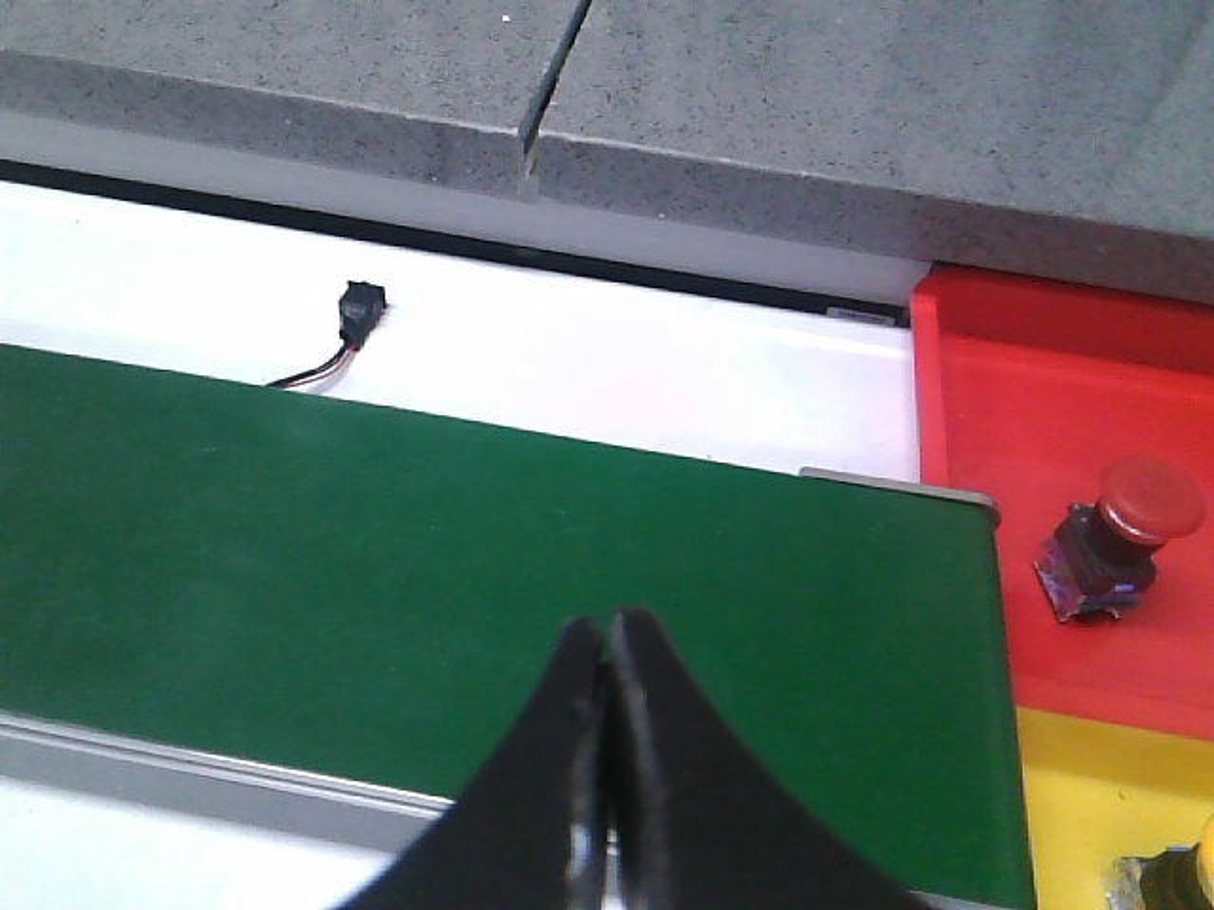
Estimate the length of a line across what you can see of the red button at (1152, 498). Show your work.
Actual size ≈ 3.6 cm
Edge pixels: (1152, 457), (1152, 543)
Size in pixels = 543 − 457 = 86 px
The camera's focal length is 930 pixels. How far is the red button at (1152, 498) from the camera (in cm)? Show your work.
Depth = focal length × actual size / size in pixels = 930 × 3.6 / 86 = 38.9 cm
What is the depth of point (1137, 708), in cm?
35.8
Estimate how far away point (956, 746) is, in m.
0.31
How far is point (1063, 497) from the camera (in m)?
0.46
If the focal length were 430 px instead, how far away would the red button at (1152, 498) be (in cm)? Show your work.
Depth = focal length × actual size / size in pixels = 430 × 3.6 / 86 = 18.0 cm
